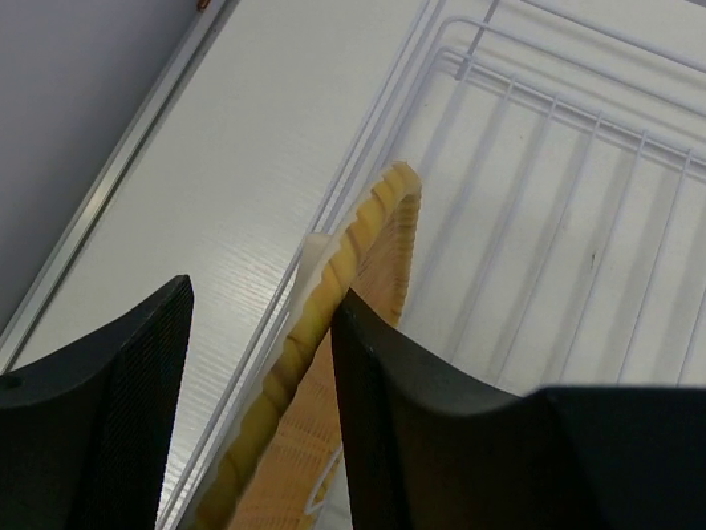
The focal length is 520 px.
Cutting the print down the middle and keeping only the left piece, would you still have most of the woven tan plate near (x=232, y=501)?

yes

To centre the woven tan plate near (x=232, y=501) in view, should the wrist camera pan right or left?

left

